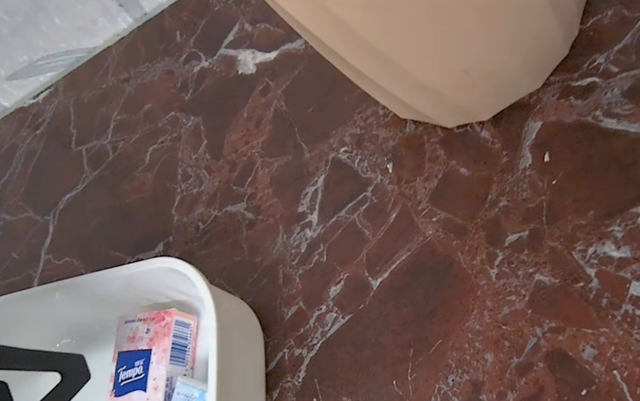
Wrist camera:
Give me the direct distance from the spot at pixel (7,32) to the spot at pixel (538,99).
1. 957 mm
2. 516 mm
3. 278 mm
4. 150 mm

2

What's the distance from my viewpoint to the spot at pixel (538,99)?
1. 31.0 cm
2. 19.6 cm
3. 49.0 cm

1

